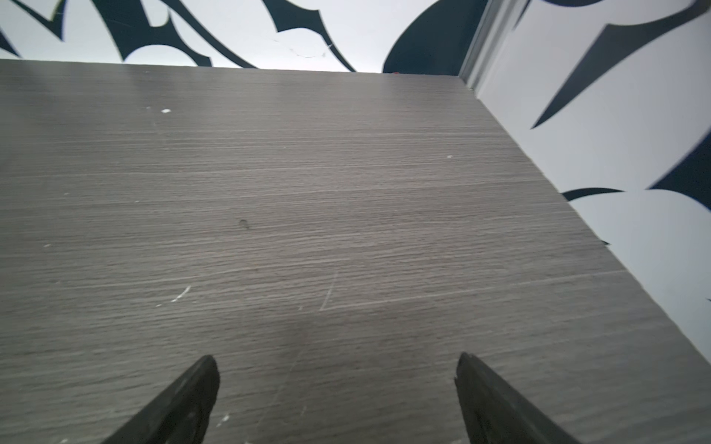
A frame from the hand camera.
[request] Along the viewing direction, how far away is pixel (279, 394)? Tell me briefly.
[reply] Looks like 0.133 metres.
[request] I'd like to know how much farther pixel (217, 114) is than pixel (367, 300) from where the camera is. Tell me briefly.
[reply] My estimate is 0.124 metres.
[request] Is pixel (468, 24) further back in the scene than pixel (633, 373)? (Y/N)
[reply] Y
